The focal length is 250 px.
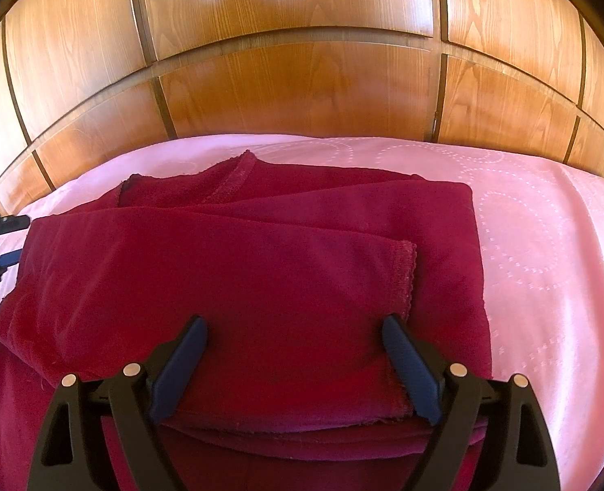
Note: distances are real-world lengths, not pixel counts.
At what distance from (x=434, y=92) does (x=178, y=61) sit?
1.170 feet

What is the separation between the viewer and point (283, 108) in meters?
0.310

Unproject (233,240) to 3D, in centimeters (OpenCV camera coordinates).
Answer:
(-3.5, -0.3, 12.7)

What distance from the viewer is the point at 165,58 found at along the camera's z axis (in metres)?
0.238

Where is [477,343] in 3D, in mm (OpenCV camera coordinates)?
(79, 43, 85)

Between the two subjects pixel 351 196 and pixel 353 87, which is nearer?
pixel 351 196

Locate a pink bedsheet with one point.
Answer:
(537, 234)

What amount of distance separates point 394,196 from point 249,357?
0.117 metres

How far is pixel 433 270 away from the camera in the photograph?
113 millimetres

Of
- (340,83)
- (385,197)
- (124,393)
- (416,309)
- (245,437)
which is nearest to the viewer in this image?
(124,393)

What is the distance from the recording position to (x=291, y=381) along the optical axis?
9.0 centimetres

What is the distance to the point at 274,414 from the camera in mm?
79

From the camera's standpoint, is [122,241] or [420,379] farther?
[122,241]

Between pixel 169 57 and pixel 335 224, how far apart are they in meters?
0.337

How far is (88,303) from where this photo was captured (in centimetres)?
11.1

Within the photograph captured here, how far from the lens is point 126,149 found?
334 mm

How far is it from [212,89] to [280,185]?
236 millimetres

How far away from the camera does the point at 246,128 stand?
332 millimetres

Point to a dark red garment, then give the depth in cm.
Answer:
(253, 261), 12.1 cm

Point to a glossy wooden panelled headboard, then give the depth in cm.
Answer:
[293,84], 28.3 cm
